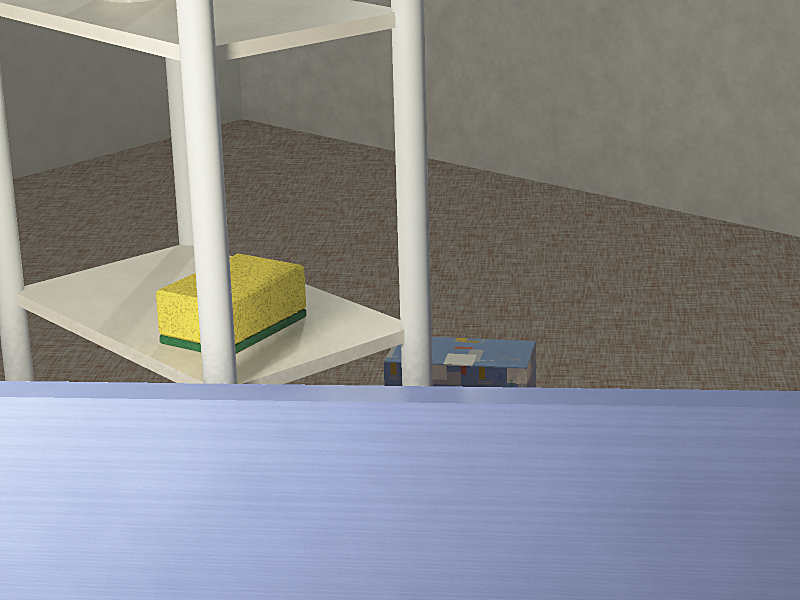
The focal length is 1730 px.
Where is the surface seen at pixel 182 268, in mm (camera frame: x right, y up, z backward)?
(-166, 24, -1323)

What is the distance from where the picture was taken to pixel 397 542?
83.7cm

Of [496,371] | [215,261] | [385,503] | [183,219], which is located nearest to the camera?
[385,503]

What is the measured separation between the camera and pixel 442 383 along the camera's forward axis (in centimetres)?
152.8

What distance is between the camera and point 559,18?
4.551 m

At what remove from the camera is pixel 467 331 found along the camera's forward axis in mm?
3682

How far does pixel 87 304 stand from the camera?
1252 mm

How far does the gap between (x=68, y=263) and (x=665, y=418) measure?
3516mm

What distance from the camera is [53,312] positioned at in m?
1.241

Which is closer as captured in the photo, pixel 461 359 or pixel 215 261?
pixel 215 261

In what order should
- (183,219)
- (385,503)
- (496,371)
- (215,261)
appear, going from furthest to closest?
(496,371) → (183,219) → (215,261) → (385,503)

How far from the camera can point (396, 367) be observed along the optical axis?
1.531 m

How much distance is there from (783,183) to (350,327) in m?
3.191

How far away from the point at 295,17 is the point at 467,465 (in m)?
0.398

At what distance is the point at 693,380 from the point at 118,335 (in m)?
2.337

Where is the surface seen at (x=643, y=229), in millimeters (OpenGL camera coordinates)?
(606, 176, -4318)

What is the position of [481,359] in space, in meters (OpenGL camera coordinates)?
(0.072, -0.052, -1.530)

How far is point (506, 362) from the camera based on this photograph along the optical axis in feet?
4.992

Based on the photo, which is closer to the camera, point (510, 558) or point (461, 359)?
point (510, 558)

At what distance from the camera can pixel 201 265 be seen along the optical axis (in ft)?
3.460

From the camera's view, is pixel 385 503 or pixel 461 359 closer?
pixel 385 503

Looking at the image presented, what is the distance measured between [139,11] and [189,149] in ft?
0.510

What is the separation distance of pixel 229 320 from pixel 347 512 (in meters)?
0.265
